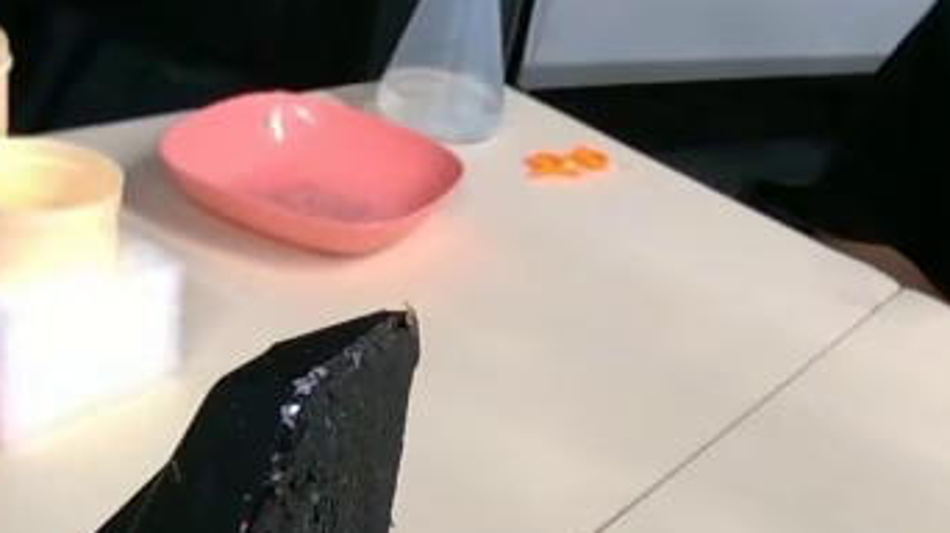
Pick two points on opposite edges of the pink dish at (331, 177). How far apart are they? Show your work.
Real span ≈ 13.9 cm
Endpoints: (176, 126), (429, 210)
Span in pixels = sqrt((429 - 176)^2 + (210 - 126)^2) = 267 px
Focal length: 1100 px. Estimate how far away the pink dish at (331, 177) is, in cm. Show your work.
Distance from the camera = focal length * real span / span in pixels = 1100 * 13.9 / 267 = 57.3 cm
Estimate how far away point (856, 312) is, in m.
0.681
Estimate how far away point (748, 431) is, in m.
0.521
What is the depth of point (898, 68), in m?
1.005
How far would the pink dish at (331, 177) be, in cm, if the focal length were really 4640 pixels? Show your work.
Distance from the camera = focal length * real span / span in pixels = 4640 * 13.9 / 267 = 241.6 cm
